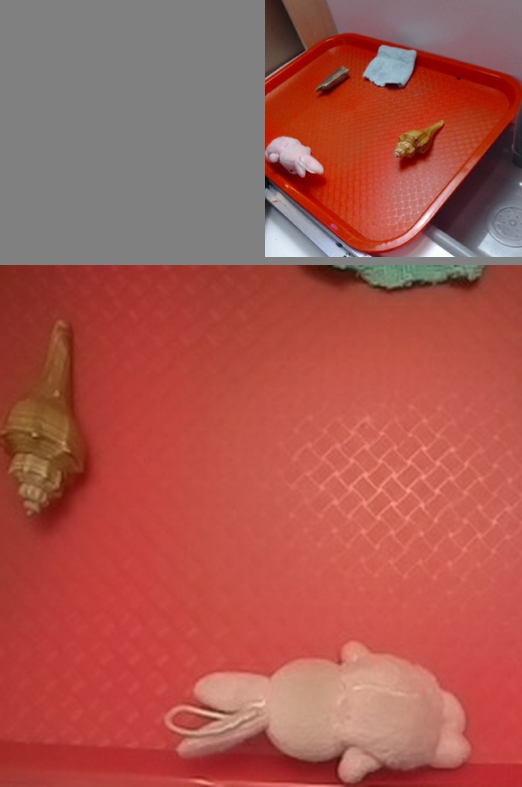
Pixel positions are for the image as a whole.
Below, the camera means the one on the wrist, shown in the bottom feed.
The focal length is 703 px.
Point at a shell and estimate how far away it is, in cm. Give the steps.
Pixel: (41, 438)
Opposite edges: (2, 424), (72, 415)
Span in pixels = √((72 − 2)² + (424 − 415)²) = 71 px
Physical span ≈ 2.7 cm
Depth = focal length × physical span ÷ span in pixels = 703 × 2.7 ÷ 71 = 26.7 cm
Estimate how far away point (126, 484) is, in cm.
29.7
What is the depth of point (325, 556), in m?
0.292
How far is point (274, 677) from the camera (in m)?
0.266
